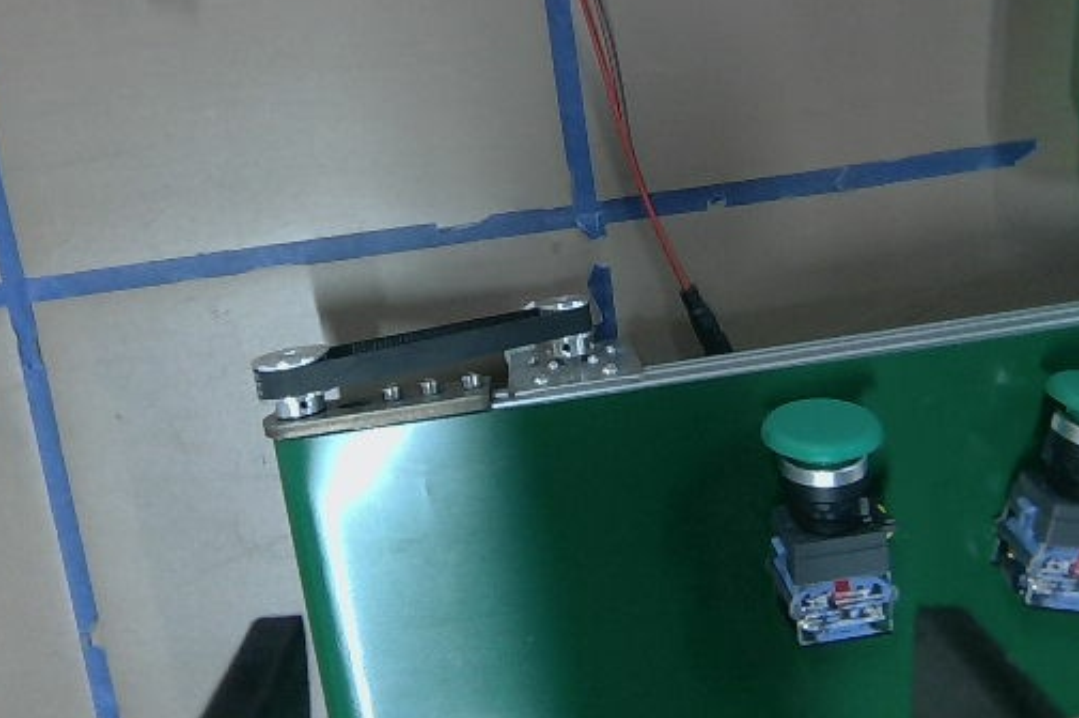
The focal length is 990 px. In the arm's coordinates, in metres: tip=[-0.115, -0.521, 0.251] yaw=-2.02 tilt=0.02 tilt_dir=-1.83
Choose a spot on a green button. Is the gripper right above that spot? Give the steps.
Green button: pixel (815, 432)
Where the gripper would land: (556, 384)
Gap right in the image ≈ 0.086 m
Gap up in the image ≈ -0.014 m
Image right, in the arm's axes = (cos(yaw), sin(yaw)) = (cos(-2.02), sin(-2.02)) = (-0.434, -0.901)
Image up, in the arm's axes = (-sin(yaw), cos(yaw)) = (0.901, -0.434)
Move = gap right × image right + gap up × image up = 0.086 × (-0.434, -0.901) + (-0.014) × (0.901, -0.434) = (-0.050, -0.071) m
Target = tip + move = (-0.115, -0.521) + (-0.050, -0.071) = (-0.165, -0.592) m
Length of the move = √((-0.050)² + (-0.071)²) = 0.087 m
Lined up (within 0.02 m)? 0.087 ≥ 0.02, so no
